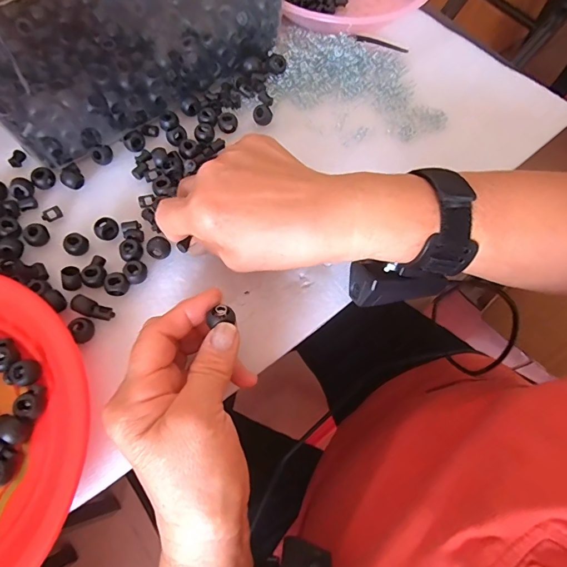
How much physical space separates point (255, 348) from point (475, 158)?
35.4 cm

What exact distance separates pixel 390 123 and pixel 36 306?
329mm

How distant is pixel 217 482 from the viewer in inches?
7.88

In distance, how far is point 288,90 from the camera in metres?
0.380

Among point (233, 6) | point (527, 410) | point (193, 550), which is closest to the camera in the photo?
point (193, 550)

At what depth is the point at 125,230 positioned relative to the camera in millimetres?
316

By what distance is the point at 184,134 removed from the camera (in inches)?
13.92

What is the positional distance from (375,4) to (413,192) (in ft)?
1.080

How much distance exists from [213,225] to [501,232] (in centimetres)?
17.3

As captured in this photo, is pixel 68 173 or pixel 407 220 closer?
pixel 407 220

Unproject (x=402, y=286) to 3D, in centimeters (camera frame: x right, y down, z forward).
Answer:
(8.5, 0.2, 28.9)

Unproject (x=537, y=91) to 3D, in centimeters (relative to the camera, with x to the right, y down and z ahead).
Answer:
(24.6, -18.5, 38.9)

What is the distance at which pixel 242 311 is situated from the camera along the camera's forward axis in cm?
30.6

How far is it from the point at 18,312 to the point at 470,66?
0.474 metres

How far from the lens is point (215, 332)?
24.0cm

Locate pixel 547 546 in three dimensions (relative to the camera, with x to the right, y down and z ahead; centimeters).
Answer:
(11.7, 11.6, 17.8)

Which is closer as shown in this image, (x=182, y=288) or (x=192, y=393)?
(x=192, y=393)

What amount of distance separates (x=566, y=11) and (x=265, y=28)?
0.608m

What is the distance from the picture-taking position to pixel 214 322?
24.4 cm

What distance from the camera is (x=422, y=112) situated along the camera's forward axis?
1.242 feet

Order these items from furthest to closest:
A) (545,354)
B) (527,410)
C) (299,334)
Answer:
(545,354), (299,334), (527,410)

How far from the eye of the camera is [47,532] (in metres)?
0.222
